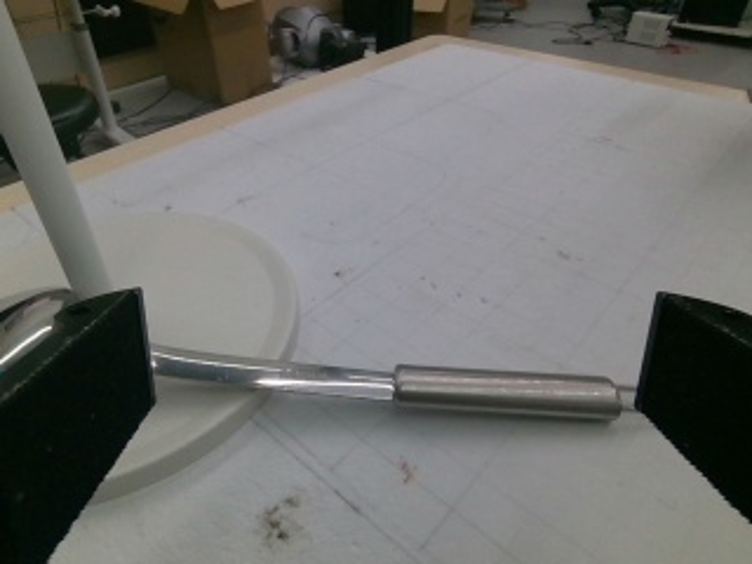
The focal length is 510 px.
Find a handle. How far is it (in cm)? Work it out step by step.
Position in the image: (473, 391)
Edges: (396, 386), (619, 399)
Size in the image = √((619 - 396)² + (399 - 386)²) = 223 px
Physical size ≈ 10.0 cm
Depth = focal length × physical size / size in the image = 510 × 10.0 / 223 = 22.9 cm
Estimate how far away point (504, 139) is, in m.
0.47
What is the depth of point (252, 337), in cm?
26.7
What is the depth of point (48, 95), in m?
1.21
